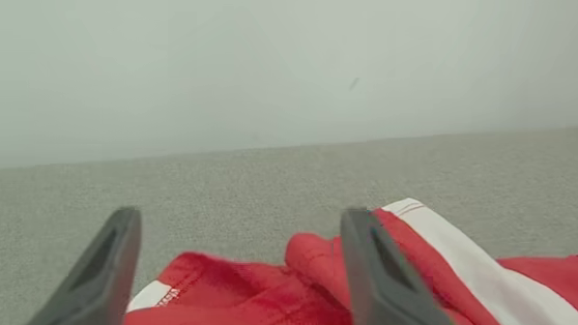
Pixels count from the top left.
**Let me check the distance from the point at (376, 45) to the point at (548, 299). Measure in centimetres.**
42.0 cm.

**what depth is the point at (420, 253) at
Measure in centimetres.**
26.0 cm.

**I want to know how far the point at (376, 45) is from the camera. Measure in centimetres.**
60.1 cm.

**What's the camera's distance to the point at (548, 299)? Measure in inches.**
9.0 in.

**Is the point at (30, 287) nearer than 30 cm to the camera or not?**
Yes.

